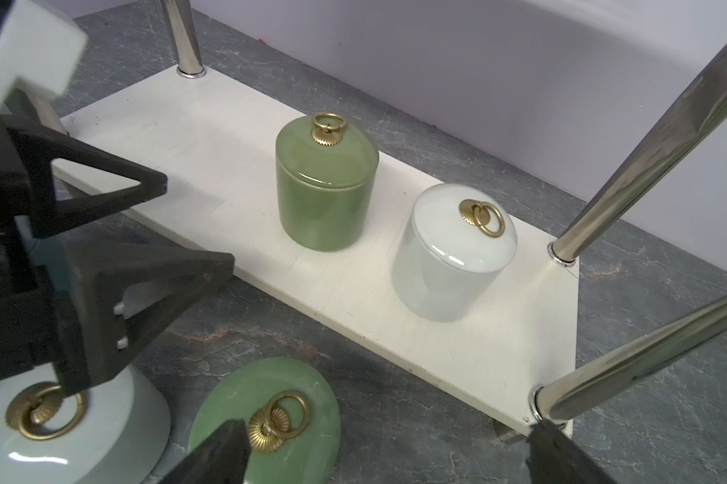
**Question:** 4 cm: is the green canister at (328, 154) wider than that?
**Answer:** Yes.

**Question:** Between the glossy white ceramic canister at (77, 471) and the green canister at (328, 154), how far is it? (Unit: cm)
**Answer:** It's about 20.7 cm.

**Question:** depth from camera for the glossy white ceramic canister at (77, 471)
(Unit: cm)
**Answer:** The depth is 15.7 cm.

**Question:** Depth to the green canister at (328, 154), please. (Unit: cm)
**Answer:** Maybe 22.7 cm.

